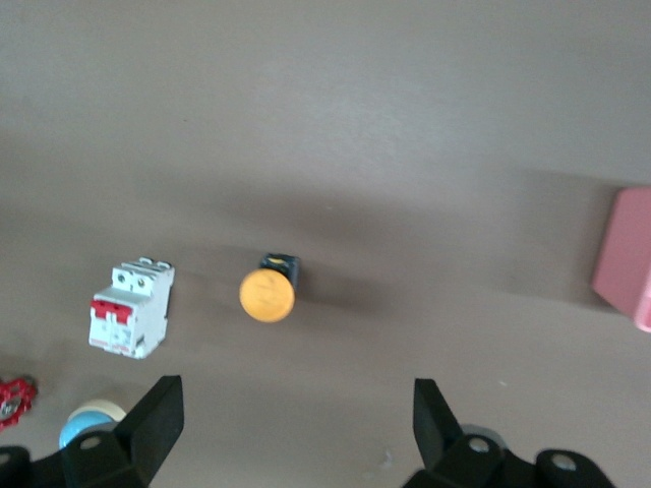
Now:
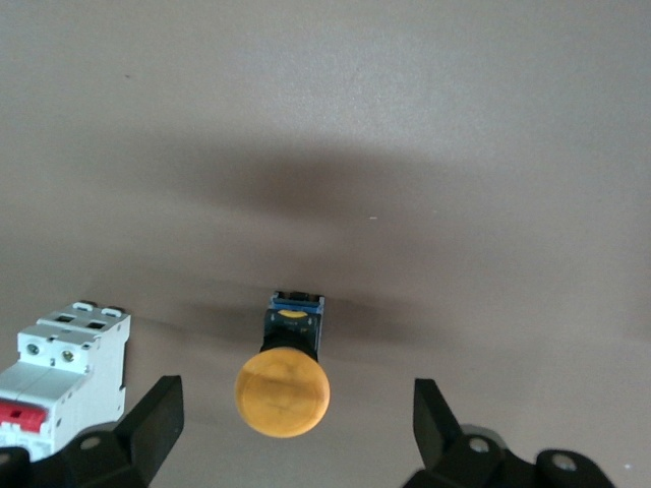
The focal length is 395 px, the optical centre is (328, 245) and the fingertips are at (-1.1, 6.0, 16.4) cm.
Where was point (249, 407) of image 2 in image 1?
[247, 300]
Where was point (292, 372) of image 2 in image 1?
[273, 282]
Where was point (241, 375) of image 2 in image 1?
[243, 281]
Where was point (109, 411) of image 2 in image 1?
[158, 330]
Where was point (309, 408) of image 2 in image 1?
[281, 303]
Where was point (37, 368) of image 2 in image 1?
[122, 290]
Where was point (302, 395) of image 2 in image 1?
[278, 296]
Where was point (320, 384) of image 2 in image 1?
[288, 290]
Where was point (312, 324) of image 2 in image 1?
[288, 267]
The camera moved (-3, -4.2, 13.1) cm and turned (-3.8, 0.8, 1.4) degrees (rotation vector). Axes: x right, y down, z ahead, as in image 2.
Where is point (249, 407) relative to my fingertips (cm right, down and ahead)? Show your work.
Match in image 1: (247, 300)
Lens distortion: small
Corrected for the turn = (247, 300) rotated by (3.8, -0.8, -1.4) degrees = (243, 276)
Parallax in y = 276 − 407 = -131 px
Pixels from centre = 276 − 245 = 31 px
Depth = (focal length × move down − pixels from centre × move ahead) / parallax = (395 × (-4.2) − 31 × 13.1) / (-131) = (-1659 − 406.1) / (-131) = -2065.1 / (-131) = 15.8 cm
Right of the camera = (x − centre x) × depth / focal length = (249 − 328) × 15.8 / 395 = -3.2 cm
Down from the camera = (y − centre y) × depth / focal length = (407 − 245) × 15.8 / 395 = 6.5 cm
From the fingertips = (right, down, depth) − fingertips = (-3.2, 6.5, 15.8) − (-1.1, 6.0, 16.4) = (-2.1, 0.5, -0.6) cm
Would the fingertips close on that exact spot? maybe
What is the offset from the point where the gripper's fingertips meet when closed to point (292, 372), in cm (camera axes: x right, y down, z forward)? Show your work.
Match in image 1: (273, 282)
Lens distortion: small
Corrected for the turn = (273, 282) rotated by (3.8, -0.8, -1.4) degrees = (268, 257)
Parallax in y = 257 − 372 = -115 px
Pixels from centre = 257 − 245 = 12 px
Depth = (focal length × move down − pixels from centre × move ahead) / parallax = (395 × (-4.2) − 12 × 13.1) / (-115) = (-1659 − 157.2) / (-115) = -1816.2 / (-115) = 15.8 cm
Right of the camera = (x − centre x) × depth / focal length = (292 − 328) × 15.8 / 395 = -1.4 cm
Down from the camera = (y − centre y) × depth / focal length = (372 − 245) × 15.8 / 395 = 5.1 cm
From the fingertips = (right, down, depth) − fingertips = (-1.4, 5.1, 15.8) − (-1.1, 6.0, 16.4) = (-0.3, -0.9, -0.6) cm
Would the fingertips close on that exact spot? yes
